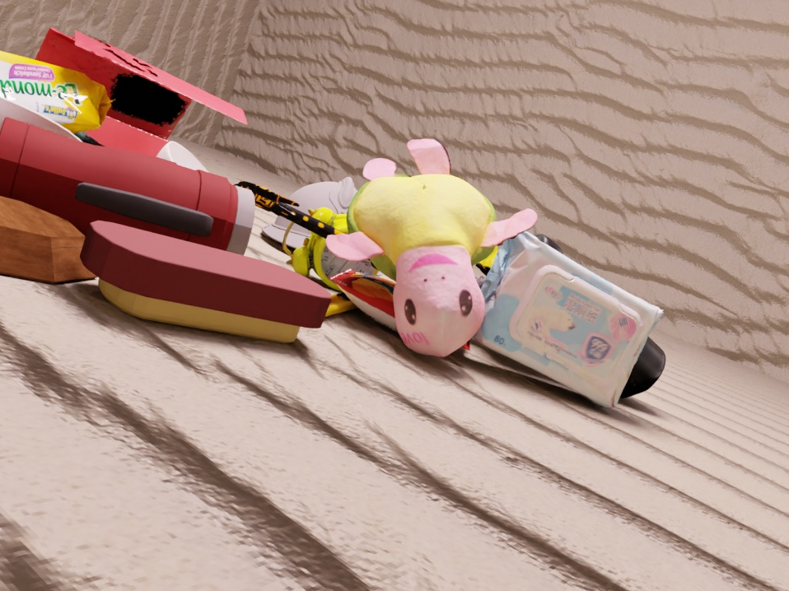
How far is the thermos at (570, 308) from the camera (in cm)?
81.2
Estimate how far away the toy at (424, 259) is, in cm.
69.4
